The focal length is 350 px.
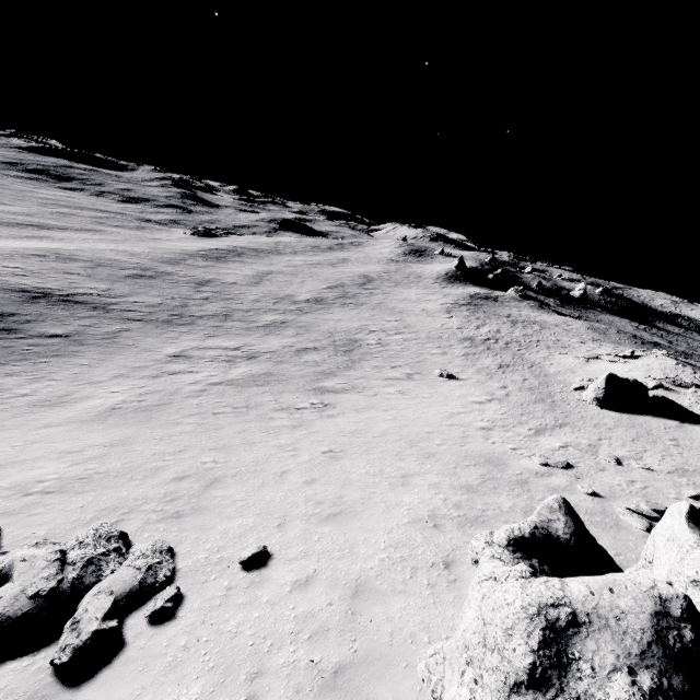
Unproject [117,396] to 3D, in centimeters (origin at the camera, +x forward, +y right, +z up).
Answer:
(1864, -1238, -248)

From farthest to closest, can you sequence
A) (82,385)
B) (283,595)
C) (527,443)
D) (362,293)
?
(362,293), (82,385), (527,443), (283,595)

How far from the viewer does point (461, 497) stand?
11.1 metres

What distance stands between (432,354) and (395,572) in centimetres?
2659

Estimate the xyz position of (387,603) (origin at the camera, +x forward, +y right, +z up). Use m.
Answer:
(6.90, 0.74, -4.99)

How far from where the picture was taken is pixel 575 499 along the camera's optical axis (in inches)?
455

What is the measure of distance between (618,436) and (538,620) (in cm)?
1750

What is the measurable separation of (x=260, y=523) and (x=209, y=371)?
16.6 m

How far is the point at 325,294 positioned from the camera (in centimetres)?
5253

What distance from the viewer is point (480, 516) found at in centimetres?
1010

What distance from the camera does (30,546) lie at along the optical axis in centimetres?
740

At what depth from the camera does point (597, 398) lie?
22.2 m

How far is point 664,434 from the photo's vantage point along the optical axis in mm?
18703

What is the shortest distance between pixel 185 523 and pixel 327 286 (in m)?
51.4

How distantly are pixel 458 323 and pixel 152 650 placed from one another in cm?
4328

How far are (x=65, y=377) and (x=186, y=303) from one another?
19748mm

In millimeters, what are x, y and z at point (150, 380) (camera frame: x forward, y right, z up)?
(21250, -12119, -1826)

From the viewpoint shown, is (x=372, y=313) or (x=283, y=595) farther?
(x=372, y=313)

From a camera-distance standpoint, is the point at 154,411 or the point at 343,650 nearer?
the point at 343,650

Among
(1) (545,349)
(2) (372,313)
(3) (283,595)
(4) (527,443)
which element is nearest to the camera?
(3) (283,595)

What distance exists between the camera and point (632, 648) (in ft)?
14.0

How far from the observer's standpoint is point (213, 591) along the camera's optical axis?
7.09 meters
